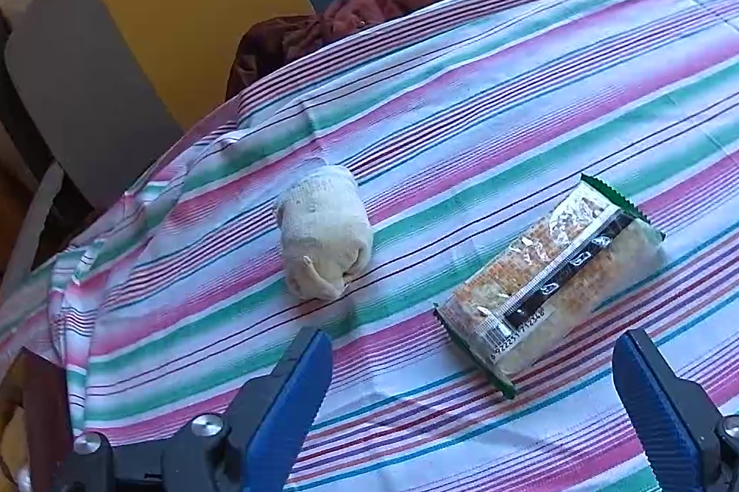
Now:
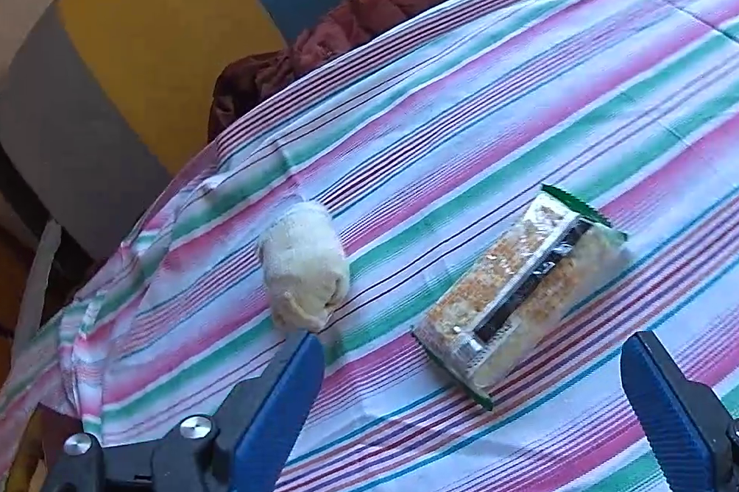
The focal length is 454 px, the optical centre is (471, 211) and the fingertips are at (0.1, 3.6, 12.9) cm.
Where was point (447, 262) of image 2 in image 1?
[476, 242]
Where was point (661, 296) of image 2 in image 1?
[693, 300]
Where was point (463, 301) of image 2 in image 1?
[494, 283]
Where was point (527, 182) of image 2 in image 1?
[564, 172]
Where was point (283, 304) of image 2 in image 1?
[300, 268]
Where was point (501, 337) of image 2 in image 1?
[533, 324]
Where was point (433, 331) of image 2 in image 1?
[460, 311]
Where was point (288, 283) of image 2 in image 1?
[309, 247]
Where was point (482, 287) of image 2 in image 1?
[516, 271]
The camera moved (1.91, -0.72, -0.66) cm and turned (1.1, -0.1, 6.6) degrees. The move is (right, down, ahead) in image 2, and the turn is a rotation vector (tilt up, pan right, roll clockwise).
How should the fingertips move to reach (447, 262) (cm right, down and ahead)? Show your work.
In image 1: (476, 242)
Lens distortion: small
With the camera's turn undone = (476, 242) rotated by (-1.1, 0.1, -6.6) degrees = (481, 250)
Disparity in x = 481 - 447 = 34 px
Pixels from centre = 481 - 471 = 10 px
Depth = (focal length × move right - pixels from centre × move ahead) / disparity = (454 × 1.91 - 10 × (-0.66)) / 34 = (867.14 - (-6.6)) / 34 = 873.74 / 34 = 25.7 cm
Right of the camera = (x - centre x) × depth / focal length = (447 - 471) × 25.7 / 454 = -1.4 cm
Down from the camera = (y - centre y) × depth / focal length = (262 - 211) × 25.7 / 454 = 2.9 cm
Offset = (right, down, depth) - fingertips = (-1.4, 2.9, 25.7) - (0.1, 3.6, 12.9) = (-1.5, -0.7, 12.8) cm
If I closed now, would that point be between the fingertips? no
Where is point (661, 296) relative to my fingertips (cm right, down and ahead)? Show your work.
In image 1: (693, 300)
Lens distortion: too large to triangulate
Depth by eye ≈ 19.6 cm
Right of the camera ≈ 8.9 cm
Down from the camera ≈ 4.0 cm
Offset = (right, down, depth) - fingertips = (8.9, 4.0, 19.6) - (0.1, 3.6, 12.9) = (8.8, 0.4, 6.7) cm
If I closed now, would that point be between the fingertips? no
